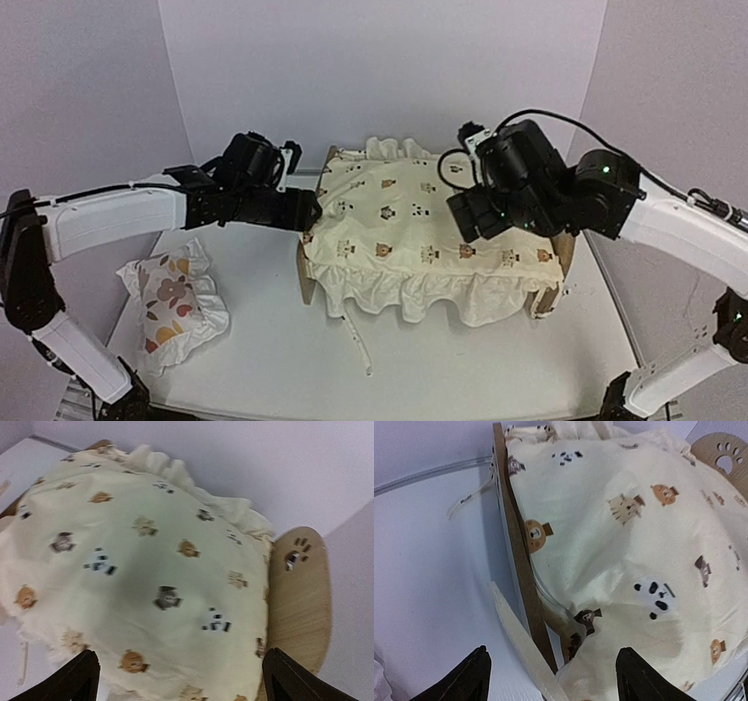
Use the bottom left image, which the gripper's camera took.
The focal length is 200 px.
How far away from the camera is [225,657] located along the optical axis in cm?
20.7

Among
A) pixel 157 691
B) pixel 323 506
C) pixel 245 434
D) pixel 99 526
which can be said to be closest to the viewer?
pixel 157 691

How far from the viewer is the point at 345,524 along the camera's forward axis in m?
0.49

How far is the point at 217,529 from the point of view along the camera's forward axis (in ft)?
1.03

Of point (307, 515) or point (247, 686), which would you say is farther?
point (307, 515)

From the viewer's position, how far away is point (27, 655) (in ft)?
0.88

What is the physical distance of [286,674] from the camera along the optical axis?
0.240ft

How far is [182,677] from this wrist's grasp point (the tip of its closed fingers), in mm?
122

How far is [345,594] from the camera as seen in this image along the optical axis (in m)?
0.40

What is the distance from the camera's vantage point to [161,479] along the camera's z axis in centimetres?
31.8

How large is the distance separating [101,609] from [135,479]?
0.666 feet

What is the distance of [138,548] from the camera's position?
0.766 ft

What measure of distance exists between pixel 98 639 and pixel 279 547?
15.67 inches

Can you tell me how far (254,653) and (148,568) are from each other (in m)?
0.17

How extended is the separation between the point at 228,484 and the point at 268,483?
121 mm

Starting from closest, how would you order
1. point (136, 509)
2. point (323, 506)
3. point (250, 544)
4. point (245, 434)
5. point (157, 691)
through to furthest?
point (157, 691), point (136, 509), point (250, 544), point (245, 434), point (323, 506)

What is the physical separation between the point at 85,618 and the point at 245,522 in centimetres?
36.4

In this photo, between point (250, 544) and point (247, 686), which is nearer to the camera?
point (247, 686)

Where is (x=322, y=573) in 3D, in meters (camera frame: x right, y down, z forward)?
(0.209, 0.018, 0.252)

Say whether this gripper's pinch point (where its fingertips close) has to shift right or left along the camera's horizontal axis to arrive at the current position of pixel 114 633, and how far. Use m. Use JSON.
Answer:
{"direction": "left", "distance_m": 0.068}

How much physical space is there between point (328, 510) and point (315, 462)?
6.47 inches

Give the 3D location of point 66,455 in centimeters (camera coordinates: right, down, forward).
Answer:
(-38.2, -34.6, 51.9)

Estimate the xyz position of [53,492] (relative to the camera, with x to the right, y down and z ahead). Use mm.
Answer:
(-181, -97, 230)

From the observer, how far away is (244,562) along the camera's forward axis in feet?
0.99

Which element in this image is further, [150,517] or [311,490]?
[311,490]

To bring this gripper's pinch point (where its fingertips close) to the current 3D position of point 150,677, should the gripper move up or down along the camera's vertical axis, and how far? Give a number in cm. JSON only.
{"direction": "down", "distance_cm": 7.2}

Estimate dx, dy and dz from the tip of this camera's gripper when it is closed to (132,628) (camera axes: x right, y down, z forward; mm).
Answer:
(-50, 16, 99)
